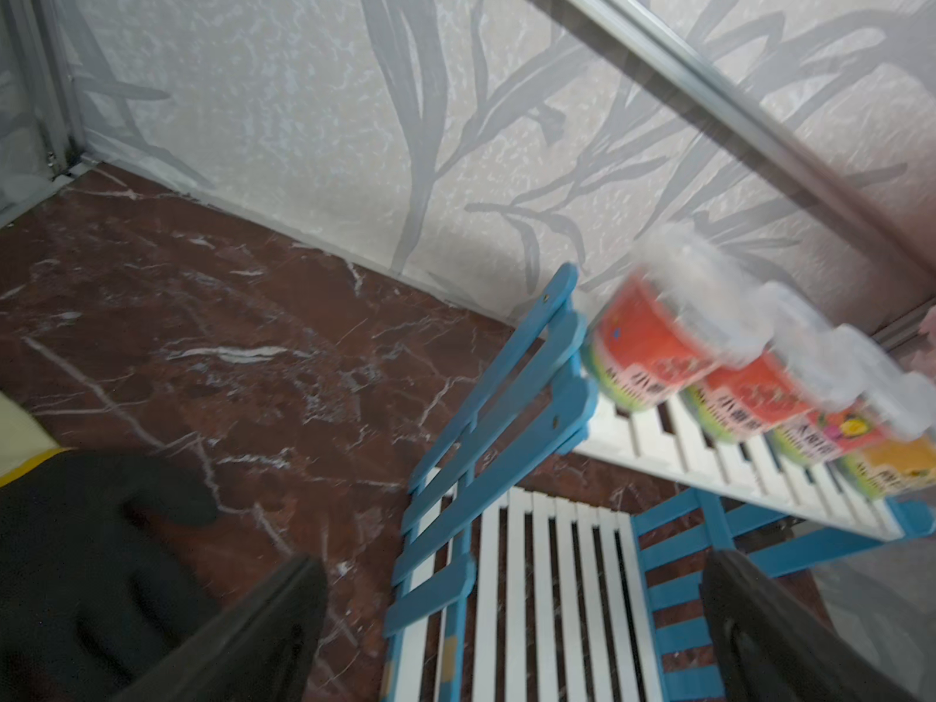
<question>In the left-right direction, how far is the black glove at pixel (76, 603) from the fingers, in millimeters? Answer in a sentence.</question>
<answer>Seen from the wrist camera, the black glove at pixel (76, 603) is offset from the fingertips by 268 millimeters left.</answer>
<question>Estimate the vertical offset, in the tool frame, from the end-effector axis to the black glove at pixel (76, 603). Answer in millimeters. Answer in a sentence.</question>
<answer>For the arm to point straight at the black glove at pixel (76, 603), its up/down shift in the tool frame is 152 millimeters down.</answer>
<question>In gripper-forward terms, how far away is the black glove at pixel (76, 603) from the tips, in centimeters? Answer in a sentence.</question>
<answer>The fingertips would come level with the black glove at pixel (76, 603) after a forward move of 8.7 centimeters.</answer>
